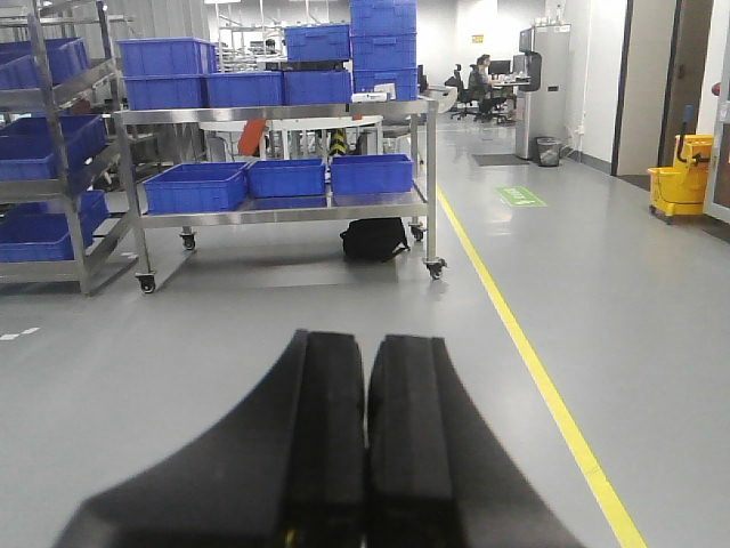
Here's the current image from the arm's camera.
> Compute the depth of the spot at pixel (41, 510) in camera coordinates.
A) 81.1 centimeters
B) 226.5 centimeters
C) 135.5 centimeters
C
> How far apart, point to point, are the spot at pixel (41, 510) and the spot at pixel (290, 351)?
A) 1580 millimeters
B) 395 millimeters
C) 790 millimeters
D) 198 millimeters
A
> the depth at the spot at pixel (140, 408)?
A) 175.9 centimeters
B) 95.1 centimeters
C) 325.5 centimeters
A
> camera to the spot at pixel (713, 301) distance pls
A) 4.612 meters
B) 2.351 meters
B
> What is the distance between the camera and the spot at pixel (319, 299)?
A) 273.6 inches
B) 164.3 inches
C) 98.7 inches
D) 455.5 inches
C
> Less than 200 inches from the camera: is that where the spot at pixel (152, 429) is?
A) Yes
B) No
A
